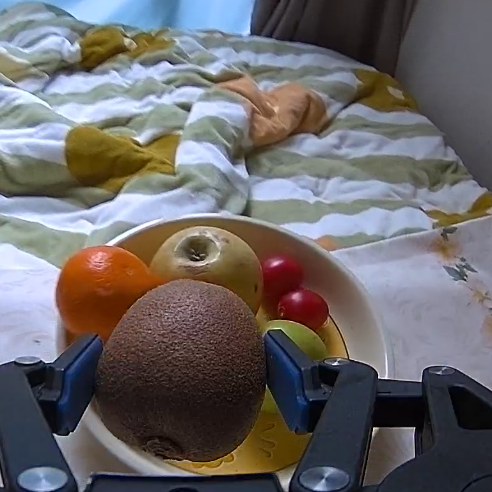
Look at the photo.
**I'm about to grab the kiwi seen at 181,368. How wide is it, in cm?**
4.6 cm.

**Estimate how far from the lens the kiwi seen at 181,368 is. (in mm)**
120 mm.

